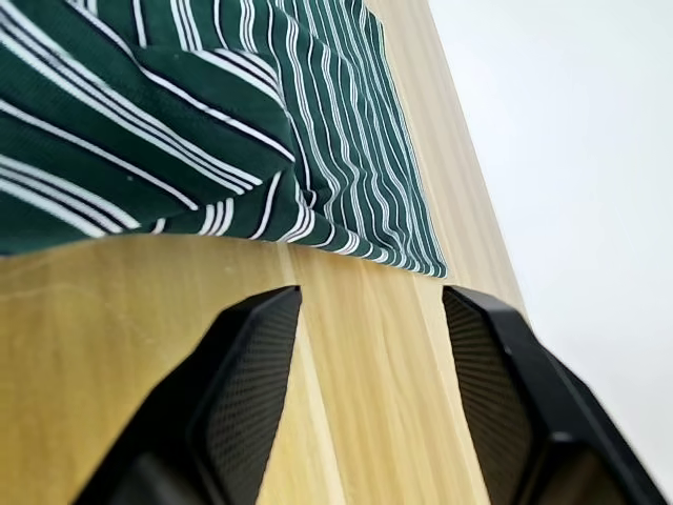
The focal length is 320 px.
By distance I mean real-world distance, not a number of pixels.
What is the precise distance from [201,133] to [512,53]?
2.239ft

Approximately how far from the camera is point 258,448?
0.070 metres

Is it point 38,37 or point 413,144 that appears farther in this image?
point 413,144

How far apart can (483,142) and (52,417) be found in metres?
0.693

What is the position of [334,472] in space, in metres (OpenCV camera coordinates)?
(-0.003, 0.103, 0.162)

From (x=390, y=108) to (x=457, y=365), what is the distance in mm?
324

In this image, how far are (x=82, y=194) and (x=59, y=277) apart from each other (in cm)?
3.5

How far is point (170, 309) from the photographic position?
4.70 inches

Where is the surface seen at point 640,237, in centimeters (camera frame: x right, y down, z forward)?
(47.3, -5.1, 49.9)

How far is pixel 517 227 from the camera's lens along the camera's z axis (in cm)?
59.3

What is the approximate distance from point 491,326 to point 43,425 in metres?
0.121

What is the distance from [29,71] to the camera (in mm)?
75

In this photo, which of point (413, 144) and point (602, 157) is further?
point (602, 157)

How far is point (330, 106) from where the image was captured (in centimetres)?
23.2

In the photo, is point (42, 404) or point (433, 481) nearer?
point (42, 404)

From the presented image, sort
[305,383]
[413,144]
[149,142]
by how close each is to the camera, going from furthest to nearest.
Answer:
[413,144] → [305,383] → [149,142]

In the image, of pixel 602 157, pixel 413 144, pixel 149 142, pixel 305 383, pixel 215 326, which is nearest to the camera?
pixel 215 326

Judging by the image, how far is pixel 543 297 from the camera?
1.904ft

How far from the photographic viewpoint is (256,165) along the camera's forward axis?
0.109 meters

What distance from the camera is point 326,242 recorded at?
161mm

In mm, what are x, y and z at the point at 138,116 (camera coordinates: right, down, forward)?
(-59, -45, 93)

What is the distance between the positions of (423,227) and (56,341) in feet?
0.953

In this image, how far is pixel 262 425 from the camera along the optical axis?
0.236 feet
